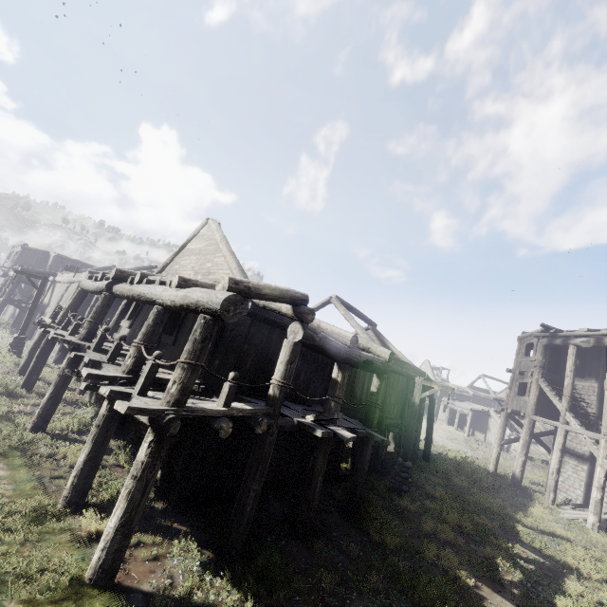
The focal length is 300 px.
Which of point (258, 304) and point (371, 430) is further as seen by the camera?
point (371, 430)

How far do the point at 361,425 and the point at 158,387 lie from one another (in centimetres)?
634

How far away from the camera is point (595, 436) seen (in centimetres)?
1545

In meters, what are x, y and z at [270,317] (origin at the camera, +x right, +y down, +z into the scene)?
(-1.03, 0.43, 9.52)

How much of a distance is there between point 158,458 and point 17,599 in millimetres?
2146

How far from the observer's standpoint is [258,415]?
6.61 m

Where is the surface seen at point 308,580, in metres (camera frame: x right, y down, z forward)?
(0.10, 5.51, 6.03)

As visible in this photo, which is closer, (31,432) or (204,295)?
(204,295)

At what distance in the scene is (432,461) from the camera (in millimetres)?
19125

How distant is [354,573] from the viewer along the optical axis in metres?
6.72

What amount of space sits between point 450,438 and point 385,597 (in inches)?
1143

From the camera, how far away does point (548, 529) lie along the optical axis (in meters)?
12.9

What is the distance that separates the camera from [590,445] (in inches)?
615

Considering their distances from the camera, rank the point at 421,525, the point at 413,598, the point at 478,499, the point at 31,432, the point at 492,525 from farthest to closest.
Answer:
the point at 478,499 > the point at 492,525 > the point at 421,525 > the point at 31,432 > the point at 413,598

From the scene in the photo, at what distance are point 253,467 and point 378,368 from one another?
5244mm

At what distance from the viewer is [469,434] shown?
115 ft

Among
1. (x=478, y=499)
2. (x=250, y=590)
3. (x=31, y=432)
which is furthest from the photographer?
(x=478, y=499)

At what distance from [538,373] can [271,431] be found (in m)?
21.0

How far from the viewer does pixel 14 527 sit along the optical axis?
5.20 meters

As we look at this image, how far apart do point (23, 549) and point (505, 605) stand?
9.92 m

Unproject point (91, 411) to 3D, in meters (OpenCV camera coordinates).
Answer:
(-7.51, 3.82, 10.76)

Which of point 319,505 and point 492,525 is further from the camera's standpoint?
point 492,525

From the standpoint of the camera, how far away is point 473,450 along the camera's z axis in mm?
28453
